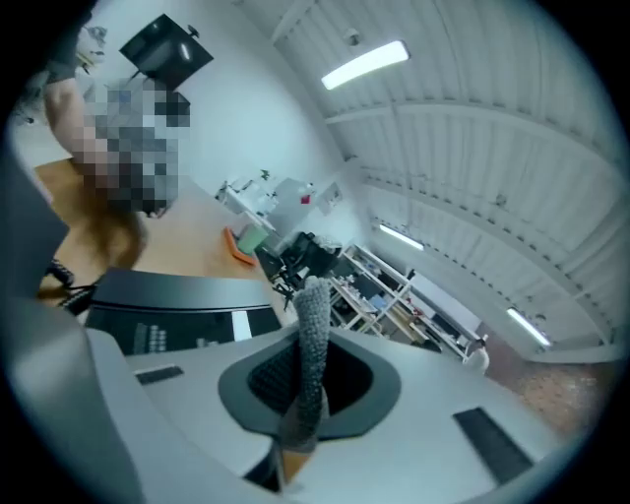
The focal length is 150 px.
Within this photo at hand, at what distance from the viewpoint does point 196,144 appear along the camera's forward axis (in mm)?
1444

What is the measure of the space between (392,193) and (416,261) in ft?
6.38

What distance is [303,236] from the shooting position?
273.7 cm

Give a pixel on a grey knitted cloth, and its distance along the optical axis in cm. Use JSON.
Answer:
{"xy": [313, 319], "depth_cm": 8.2}

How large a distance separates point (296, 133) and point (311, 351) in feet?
9.22

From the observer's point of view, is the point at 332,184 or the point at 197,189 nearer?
the point at 197,189

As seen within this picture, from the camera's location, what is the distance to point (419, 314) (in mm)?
2305

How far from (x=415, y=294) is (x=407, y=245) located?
119.0 cm

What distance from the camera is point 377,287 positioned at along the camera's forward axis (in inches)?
105.75

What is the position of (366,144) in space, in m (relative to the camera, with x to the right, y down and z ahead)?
(0.897, -1.825, 2.150)

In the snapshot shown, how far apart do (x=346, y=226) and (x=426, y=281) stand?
2517mm

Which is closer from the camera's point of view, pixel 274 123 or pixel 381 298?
pixel 274 123

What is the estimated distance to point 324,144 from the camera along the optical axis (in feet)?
7.75

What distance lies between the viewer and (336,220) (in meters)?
3.27

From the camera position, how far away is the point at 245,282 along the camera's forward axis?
179 mm

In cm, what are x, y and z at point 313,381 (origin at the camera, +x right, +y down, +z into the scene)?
(0.0, 8.4, 7.8)

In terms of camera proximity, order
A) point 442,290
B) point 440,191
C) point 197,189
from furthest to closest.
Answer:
1. point 442,290
2. point 440,191
3. point 197,189

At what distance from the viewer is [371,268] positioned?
3581mm
